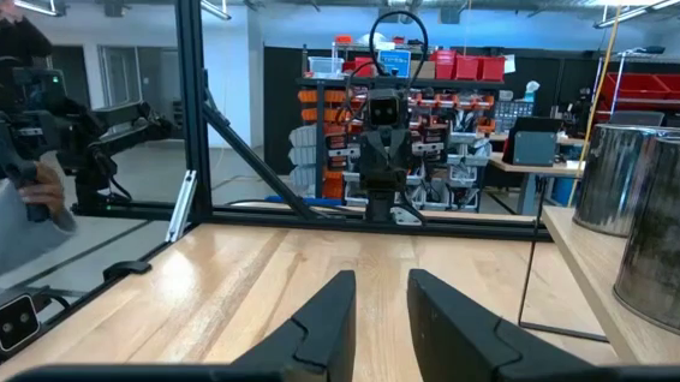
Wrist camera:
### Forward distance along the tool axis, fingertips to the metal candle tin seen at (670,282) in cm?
To be level with the metal candle tin seen at (670,282), the gripper must still advance 6.0 centimeters.

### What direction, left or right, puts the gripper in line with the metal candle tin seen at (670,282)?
Measured against the claw, the metal candle tin seen at (670,282) lies right.

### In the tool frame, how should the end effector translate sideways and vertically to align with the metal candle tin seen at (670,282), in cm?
The alignment correction needed for the metal candle tin seen at (670,282) in the gripper's own frame is 14.1 centimeters right and 3.4 centimeters down.

